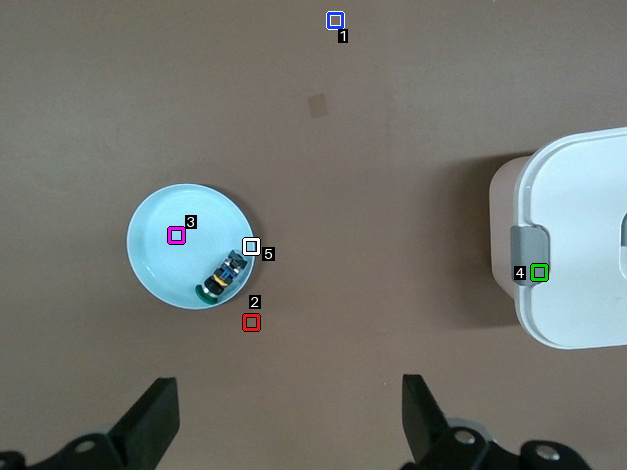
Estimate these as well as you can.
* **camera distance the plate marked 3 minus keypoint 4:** 0.160 metres.
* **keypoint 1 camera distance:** 0.504 metres.
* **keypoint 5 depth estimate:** 0.554 metres.
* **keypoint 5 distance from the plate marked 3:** 0.113 metres.
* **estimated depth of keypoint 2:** 0.586 metres.
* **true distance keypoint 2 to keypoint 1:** 0.448 metres.
